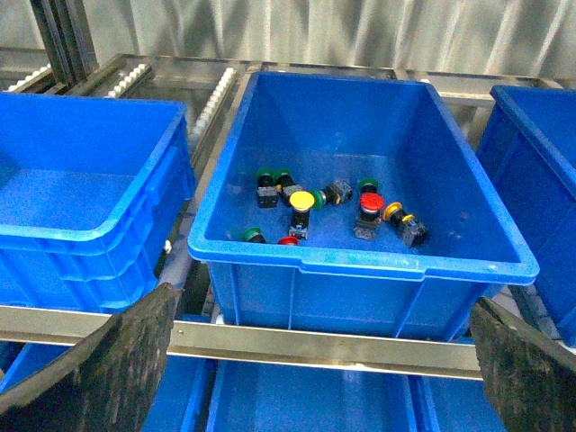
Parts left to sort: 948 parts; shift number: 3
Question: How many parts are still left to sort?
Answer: There are 948 parts left to sort.

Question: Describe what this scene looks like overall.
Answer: Blue plastic bins sit on a metal rack with roller tracks, and the middle bin holds a handful of small parts with black bodies and red, yellow or green tops. The bin on the left looks empty, and more blue shows below the rack. Two dark, blurry shapes reach in from the lower corners, and a pale corrugated wall is behind.

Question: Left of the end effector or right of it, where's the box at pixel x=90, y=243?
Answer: left

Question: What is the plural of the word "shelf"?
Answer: shelves

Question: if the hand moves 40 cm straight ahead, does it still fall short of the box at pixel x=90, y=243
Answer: no

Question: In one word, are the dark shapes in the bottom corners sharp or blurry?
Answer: Blurry

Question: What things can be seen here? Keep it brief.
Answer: blue bins, small colored button-like parts, metal rack, rollers, gripper fingers

